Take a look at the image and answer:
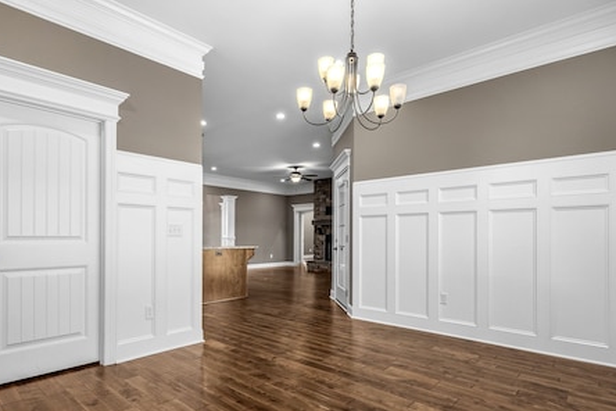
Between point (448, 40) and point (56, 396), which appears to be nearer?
point (56, 396)

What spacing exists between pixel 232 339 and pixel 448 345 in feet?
7.20

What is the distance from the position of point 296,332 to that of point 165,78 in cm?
294

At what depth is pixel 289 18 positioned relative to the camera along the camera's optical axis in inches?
129

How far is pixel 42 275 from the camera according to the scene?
8.17 ft

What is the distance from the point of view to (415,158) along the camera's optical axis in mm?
4413

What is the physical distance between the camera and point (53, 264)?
254 centimetres

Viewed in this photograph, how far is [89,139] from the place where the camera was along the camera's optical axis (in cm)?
284

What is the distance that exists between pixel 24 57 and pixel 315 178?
375 inches

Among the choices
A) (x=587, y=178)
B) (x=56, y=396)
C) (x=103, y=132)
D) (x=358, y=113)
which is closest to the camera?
(x=56, y=396)

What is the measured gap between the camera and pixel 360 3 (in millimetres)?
3134

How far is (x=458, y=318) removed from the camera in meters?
3.95

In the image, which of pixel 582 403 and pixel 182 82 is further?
pixel 182 82

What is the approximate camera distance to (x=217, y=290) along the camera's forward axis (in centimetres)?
595

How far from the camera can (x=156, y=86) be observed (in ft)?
10.8

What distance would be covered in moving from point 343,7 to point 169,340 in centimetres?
328

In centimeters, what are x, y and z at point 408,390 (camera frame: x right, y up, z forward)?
(69, -131, 250)

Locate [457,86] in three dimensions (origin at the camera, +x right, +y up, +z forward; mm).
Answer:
(1564, 1240, 4201)

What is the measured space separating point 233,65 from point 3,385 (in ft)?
11.8

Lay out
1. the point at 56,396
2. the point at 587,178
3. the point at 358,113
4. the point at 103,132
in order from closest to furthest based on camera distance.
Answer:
the point at 56,396, the point at 103,132, the point at 587,178, the point at 358,113

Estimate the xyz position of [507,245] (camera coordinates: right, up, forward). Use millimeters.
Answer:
(1944, -419, 3766)

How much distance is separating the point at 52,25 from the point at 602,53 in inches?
177

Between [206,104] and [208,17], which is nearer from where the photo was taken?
[208,17]
